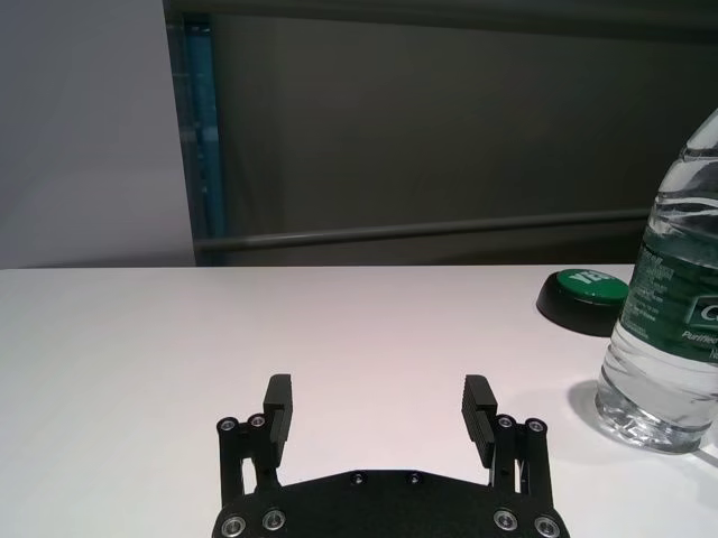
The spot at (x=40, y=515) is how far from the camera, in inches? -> 8.7
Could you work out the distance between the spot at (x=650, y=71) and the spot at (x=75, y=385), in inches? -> 46.7
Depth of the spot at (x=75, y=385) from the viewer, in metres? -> 0.314
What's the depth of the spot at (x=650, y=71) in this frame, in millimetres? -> 957
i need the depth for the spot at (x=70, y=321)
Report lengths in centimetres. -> 39.7
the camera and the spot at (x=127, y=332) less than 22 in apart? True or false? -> true
